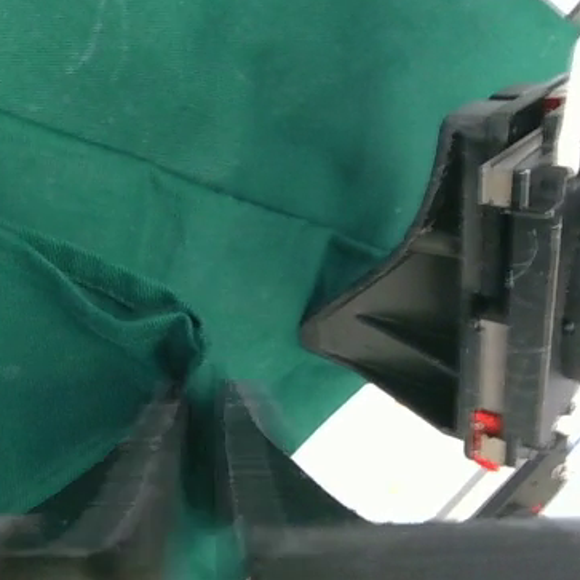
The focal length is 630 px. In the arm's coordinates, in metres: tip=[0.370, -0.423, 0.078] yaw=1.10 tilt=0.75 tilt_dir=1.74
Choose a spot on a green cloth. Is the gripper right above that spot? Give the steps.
Green cloth: at (56, 141)
Where the gripper would land: (135, 326)
Gap right in the image ≈ -0.010 m
Gap up in the image ≈ 0.050 m
Image right, in the arm's axes = (cos(yaw), sin(yaw)) = (cos(1.10), sin(1.10)) = (0.454, 0.891)
Image up, in the arm's axes = (-sin(yaw), cos(yaw)) = (-0.891, 0.454)
Move = gap right * image right + gap up * image up = -0.010 * (0.454, 0.891) + 0.050 * (-0.891, 0.454) = (-0.049, 0.014) m
Goal = tip + move = (0.370, -0.423) + (-0.049, 0.014) = (0.321, -0.409) m
Distance to move = sqrt((-0.049)^2 + 0.014^2) = 0.051 m
Lined up (within 0.02 m)? 0.051 >= 0.02, so no
